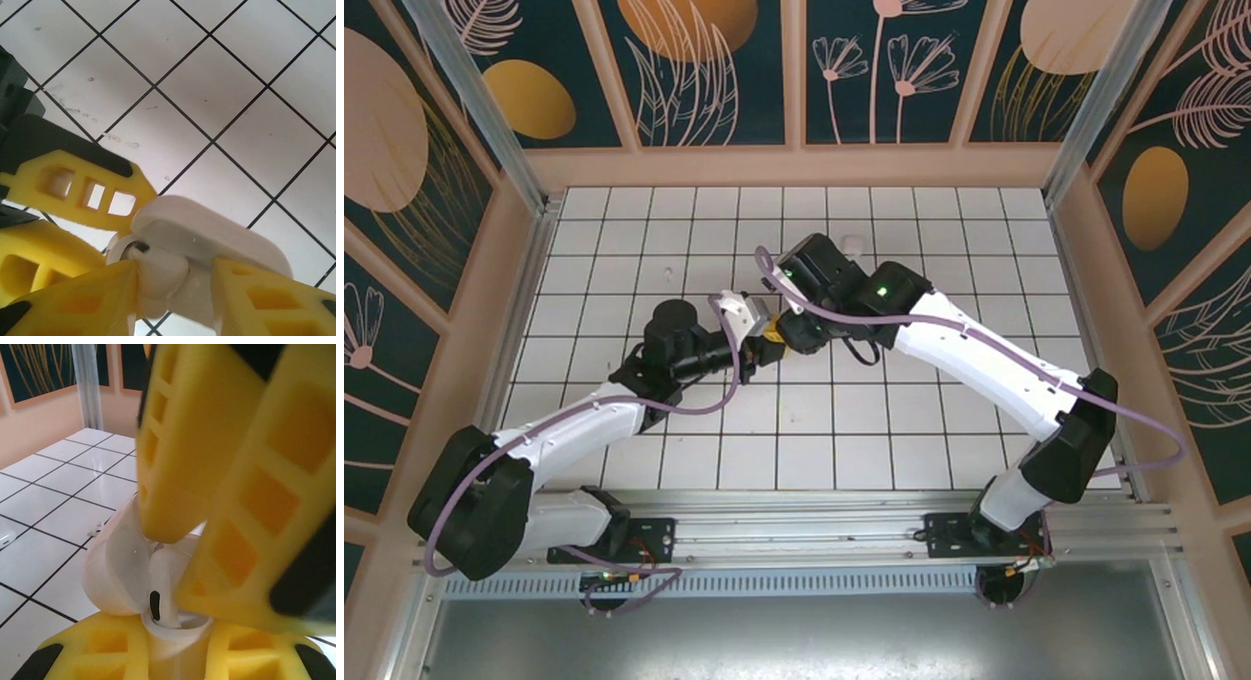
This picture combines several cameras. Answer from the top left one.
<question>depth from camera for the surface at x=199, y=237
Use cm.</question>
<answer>8.5</answer>
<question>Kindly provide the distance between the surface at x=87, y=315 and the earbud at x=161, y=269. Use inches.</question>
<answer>1.3</answer>
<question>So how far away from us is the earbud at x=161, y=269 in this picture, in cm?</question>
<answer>8.8</answer>
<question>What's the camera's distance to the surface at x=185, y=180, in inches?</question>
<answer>12.8</answer>
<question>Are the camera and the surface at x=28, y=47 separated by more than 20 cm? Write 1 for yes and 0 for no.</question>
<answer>1</answer>
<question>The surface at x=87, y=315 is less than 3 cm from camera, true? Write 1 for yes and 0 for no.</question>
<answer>0</answer>
